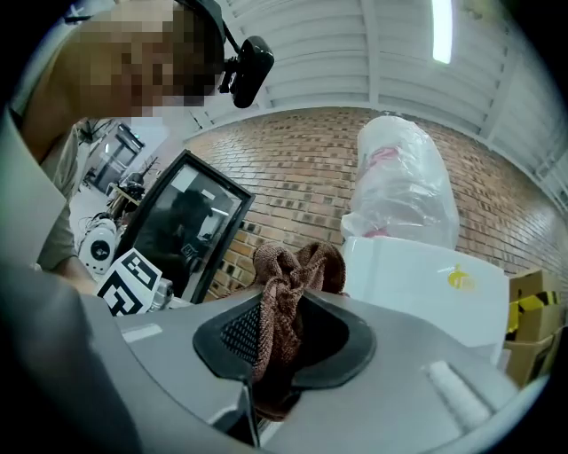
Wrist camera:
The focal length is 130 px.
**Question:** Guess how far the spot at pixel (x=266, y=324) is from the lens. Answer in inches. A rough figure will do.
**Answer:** Estimated at 3 inches.

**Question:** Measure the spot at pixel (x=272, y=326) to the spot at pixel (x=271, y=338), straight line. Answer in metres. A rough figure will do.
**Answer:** Close to 0.01 metres.

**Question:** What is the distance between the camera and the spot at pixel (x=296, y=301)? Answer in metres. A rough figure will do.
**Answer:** Around 0.09 metres.

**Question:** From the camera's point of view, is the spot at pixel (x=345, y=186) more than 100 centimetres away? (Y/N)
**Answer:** N

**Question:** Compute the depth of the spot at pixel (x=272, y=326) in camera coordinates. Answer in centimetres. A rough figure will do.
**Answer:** 8 centimetres from the camera.

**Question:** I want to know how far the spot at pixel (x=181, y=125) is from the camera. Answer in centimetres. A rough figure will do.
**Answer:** About 207 centimetres.

